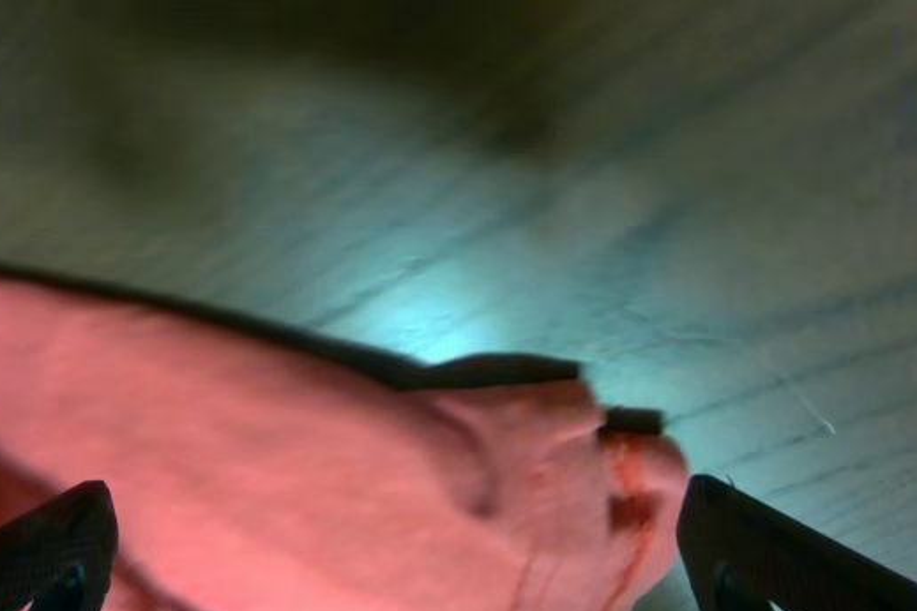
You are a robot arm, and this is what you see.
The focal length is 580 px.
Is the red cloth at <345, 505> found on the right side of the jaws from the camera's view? nope
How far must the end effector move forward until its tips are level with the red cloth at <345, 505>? 57 millimeters
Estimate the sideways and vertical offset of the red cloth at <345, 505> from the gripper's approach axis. left: 14 millimeters, down: 49 millimeters
